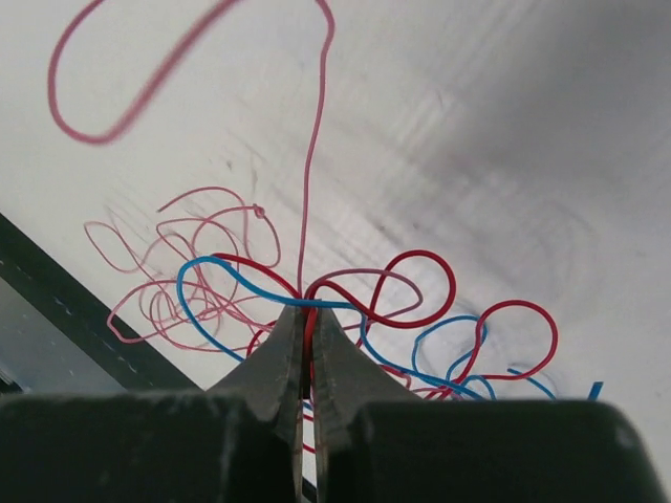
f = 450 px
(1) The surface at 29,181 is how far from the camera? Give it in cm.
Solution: 34.6cm
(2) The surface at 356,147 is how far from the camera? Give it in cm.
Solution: 19.0cm
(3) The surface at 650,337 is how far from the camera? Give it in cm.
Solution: 17.3cm
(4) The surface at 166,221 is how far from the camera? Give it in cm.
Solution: 28.3cm
